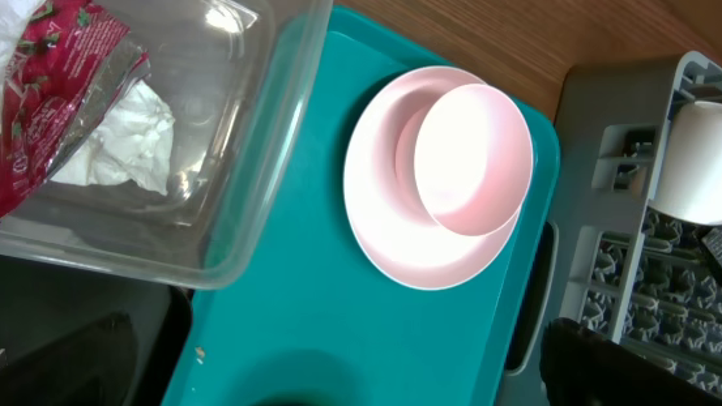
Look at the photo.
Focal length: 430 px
Along the gripper's pointing direction, the teal tray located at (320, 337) lies ahead of the fingertips by 7.2 inches.
For the fingertips to be even with the cup located at (712, 141), the arm must advance 9.8 inches.
In the photo, the cup located at (712, 141) is found to the right of the gripper.
Looking through the wrist camera, the vertical separation between the gripper's forward line and the teal tray is 7.5 inches down.
The side-to-side move that centers the gripper on the teal tray is 0.7 inches to the left.
